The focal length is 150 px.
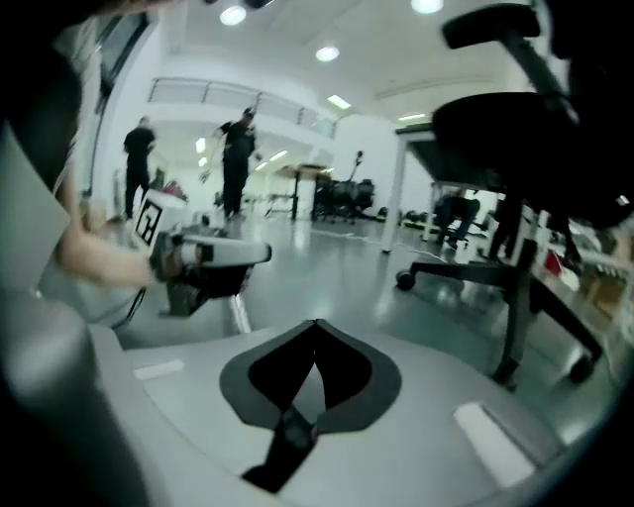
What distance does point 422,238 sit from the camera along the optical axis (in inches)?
61.77

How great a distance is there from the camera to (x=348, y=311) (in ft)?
1.089

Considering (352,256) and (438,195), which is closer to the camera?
(352,256)

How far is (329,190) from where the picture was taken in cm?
208.3

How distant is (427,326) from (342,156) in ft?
16.722

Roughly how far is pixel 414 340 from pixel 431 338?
0.137 ft

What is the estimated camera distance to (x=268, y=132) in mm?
3358

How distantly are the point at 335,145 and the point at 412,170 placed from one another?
2.796 meters

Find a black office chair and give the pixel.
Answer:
(515, 130)

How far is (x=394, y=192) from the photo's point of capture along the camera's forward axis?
2.583ft

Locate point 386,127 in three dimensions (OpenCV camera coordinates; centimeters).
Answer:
(179.3, -320.0, 308.4)

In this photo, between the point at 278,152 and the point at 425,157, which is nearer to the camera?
the point at 425,157

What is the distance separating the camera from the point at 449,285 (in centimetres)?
46.5

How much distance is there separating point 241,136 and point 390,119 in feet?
24.953

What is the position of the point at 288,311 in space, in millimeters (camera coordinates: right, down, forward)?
(-67, 142, 321)

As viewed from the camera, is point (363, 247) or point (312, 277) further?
point (363, 247)

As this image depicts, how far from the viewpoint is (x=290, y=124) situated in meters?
3.565

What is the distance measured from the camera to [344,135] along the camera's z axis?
4116 millimetres
